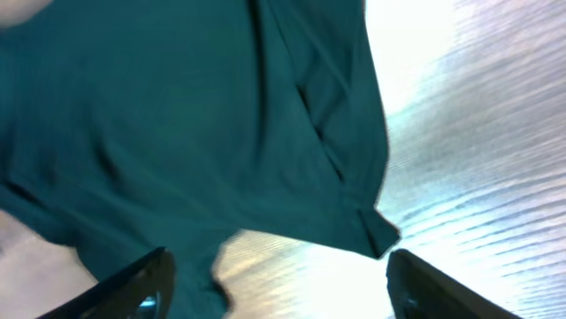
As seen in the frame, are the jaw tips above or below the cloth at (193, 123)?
below
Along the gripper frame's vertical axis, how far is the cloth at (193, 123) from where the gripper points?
down: 3.0 cm
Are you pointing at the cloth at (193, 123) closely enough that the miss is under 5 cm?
no
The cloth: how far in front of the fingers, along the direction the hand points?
24.6 cm
